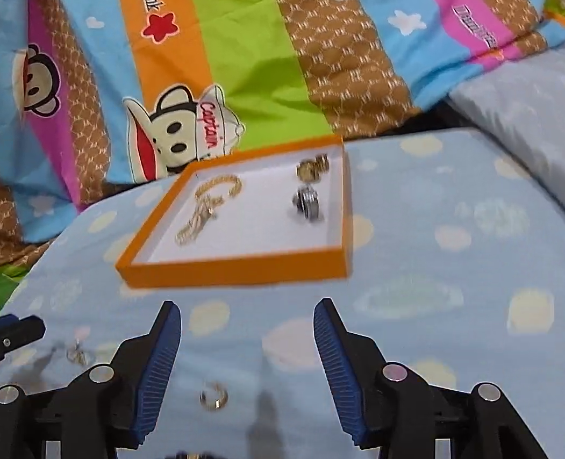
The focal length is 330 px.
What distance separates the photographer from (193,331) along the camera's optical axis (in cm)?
23.7

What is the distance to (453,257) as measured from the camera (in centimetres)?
22.3

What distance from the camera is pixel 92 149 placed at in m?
0.580

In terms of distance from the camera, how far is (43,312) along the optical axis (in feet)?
1.005

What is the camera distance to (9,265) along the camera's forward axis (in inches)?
20.84

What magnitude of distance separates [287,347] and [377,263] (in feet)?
0.302

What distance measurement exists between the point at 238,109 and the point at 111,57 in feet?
0.867

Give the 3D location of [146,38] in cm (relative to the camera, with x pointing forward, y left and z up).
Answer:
(49.3, 23.7, 34.7)

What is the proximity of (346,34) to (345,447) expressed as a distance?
533 millimetres

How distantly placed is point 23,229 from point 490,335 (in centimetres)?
78.0

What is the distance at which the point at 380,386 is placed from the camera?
74 mm

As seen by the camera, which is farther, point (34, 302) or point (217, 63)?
point (217, 63)

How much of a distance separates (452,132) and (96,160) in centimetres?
61.5

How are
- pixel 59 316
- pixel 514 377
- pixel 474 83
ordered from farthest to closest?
pixel 474 83 → pixel 59 316 → pixel 514 377

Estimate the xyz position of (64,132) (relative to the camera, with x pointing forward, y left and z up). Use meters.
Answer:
(0.598, 0.476, 0.217)

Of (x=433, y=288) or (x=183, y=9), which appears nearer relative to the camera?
(x=433, y=288)

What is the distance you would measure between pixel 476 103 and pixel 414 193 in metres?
0.177

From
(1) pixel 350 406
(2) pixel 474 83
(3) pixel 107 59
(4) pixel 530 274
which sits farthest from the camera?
(3) pixel 107 59

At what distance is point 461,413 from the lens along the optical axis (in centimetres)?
6.7

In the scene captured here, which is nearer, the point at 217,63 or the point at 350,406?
the point at 350,406

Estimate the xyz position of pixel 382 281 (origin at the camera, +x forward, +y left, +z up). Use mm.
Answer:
(228, -71, -37)

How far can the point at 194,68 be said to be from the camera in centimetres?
50.8

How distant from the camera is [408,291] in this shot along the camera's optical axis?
214mm
